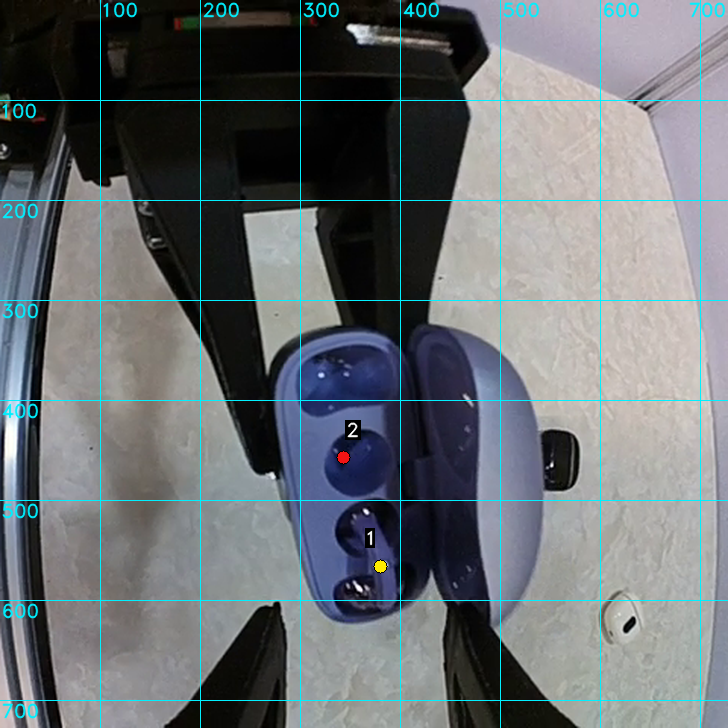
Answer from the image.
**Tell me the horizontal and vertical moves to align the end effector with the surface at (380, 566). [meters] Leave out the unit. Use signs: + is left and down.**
[-0.003, -0.013]

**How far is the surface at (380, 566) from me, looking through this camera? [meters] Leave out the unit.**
0.093

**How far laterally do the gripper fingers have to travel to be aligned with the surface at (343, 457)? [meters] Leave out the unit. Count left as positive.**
0.004

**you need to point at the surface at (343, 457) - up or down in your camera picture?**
up

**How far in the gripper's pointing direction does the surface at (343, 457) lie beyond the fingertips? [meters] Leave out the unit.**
0.018

